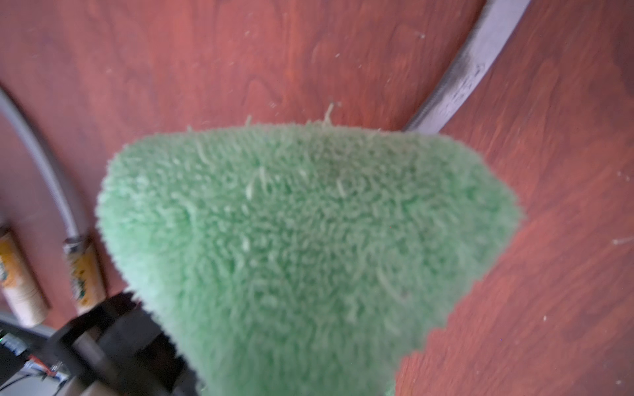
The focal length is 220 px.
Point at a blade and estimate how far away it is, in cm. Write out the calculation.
Position in the image: (500, 17)
Edge pixels: (455, 57), (483, 75)
Span in the image = sqrt((483 - 455)^2 + (75 - 57)^2) = 33 px
Actual span ≈ 1.5 cm
Distance from the camera = focal length * actual span / span in the image = 220 * 1.5 / 33 = 10.0 cm
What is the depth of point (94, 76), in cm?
14.8
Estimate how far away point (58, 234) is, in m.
0.229
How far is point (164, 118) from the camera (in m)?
0.149
